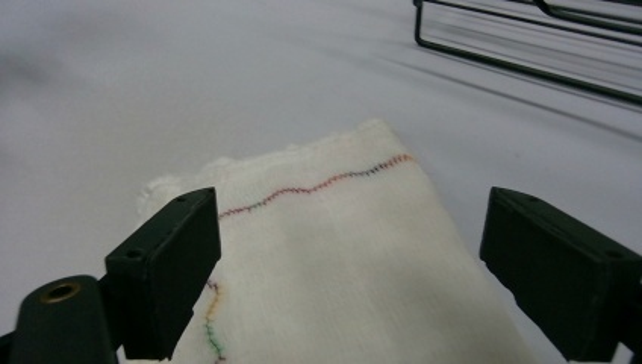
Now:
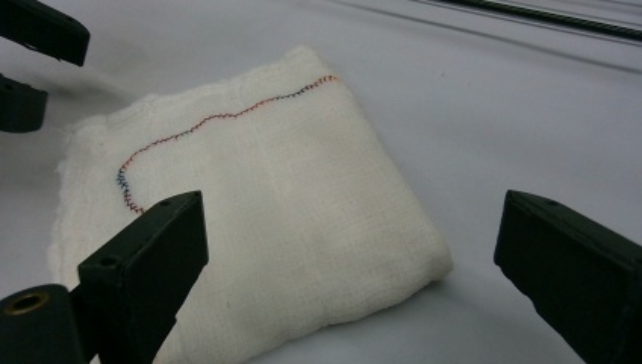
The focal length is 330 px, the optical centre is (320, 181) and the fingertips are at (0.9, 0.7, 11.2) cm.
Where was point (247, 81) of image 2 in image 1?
[319, 151]
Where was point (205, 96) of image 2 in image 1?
[276, 164]
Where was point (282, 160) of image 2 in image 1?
[357, 246]
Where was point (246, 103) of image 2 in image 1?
[318, 178]
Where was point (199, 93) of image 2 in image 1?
[270, 160]
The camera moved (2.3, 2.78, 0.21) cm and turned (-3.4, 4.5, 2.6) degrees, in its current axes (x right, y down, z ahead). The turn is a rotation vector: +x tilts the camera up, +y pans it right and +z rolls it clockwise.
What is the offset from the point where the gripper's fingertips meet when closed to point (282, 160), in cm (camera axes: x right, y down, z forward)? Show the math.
Same point in image 1: (357, 246)
Lens distortion: small
With the camera's turn undone = (357, 246) rotated by (3.4, -4.5, -2.6) degrees = (333, 224)
Disparity in y = 224 − 160 = 64 px
Pixels from centre = 224 − 181 = 43 px
Depth = (focal length × move down − pixels from centre × move ahead) / disparity = (330 × 2.78 − 43 × 0.21) / 64 = (917.4 − 9.03) / 64 = 908.37 / 64 = 14.2 cm
Right of the camera = (x − centre x) × depth / focal length = (282 − 320) × 14.2 / 330 = -1.6 cm
Down from the camera = (y − centre y) × depth / focal length = (160 − 181) × 14.2 / 330 = -0.9 cm
Offset = (right, down, depth) − fingertips = (-1.6, -0.9, 14.2) − (0.9, 0.7, 11.2) = (-2.5, -1.6, 3.0) cm
Between the fingers? no
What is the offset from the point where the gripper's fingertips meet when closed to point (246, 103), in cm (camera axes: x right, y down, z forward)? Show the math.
Same point in image 1: (318, 178)
Lens distortion: small
With the camera's turn undone = (318, 178) rotated by (3.4, -4.5, -2.6) degrees = (291, 159)
Disparity in y = 159 − 103 = 56 px
Pixels from centre = 159 − 181 = -22 px
Depth = (focal length × move down − pixels from centre × move ahead) / disparity = (330 × 2.78 − (-22) × 0.21) / 56 = (917.4 − (-4.62)) / 56 = 922.02 / 56 = 16.5 cm
Right of the camera = (x − centre x) × depth / focal length = (246 − 320) × 16.5 / 330 = -3.7 cm
Down from the camera = (y − centre y) × depth / focal length = (103 − 181) × 16.5 / 330 = -3.9 cm
Offset = (right, down, depth) − fingertips = (-3.7, -3.9, 16.5) − (0.9, 0.7, 11.2) = (-4.6, -4.6, 5.3) cm
Between the fingers? no
